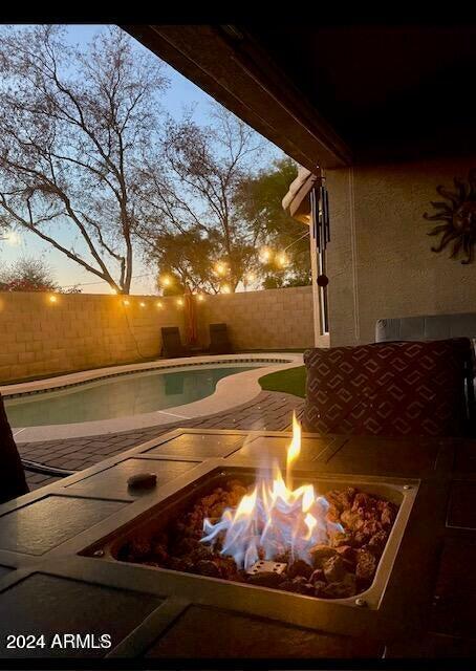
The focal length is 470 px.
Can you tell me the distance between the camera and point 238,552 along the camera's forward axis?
0.89 metres

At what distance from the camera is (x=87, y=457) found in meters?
3.42

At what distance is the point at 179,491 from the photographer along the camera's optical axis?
38.9 inches

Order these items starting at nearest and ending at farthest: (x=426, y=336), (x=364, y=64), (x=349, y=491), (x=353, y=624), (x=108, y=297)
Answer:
1. (x=353, y=624)
2. (x=349, y=491)
3. (x=364, y=64)
4. (x=426, y=336)
5. (x=108, y=297)

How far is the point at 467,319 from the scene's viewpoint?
12.6 ft

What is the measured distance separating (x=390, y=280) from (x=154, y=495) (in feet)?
12.7

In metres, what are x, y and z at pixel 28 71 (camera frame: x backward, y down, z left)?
(-13.56, -7.64, 6.06)

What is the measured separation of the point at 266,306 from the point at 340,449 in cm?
1190

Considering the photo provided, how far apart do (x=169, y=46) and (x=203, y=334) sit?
1207 cm

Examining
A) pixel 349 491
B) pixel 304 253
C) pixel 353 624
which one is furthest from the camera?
pixel 304 253

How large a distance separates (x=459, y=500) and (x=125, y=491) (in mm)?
656

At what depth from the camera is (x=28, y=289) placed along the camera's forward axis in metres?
14.6

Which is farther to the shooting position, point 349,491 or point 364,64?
point 364,64

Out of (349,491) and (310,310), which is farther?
(310,310)

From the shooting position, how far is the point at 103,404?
23.7 ft

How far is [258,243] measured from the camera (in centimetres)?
1761

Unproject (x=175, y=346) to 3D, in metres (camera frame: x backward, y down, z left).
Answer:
(-12.55, 0.30, 1.67)

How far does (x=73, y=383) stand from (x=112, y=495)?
785 centimetres

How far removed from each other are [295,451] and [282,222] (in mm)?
16261

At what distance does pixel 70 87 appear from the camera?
14.2 metres

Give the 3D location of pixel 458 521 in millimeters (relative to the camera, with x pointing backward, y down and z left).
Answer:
(-746, 297, -352)

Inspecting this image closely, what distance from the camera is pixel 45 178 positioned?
46.8ft

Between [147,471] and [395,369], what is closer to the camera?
[147,471]
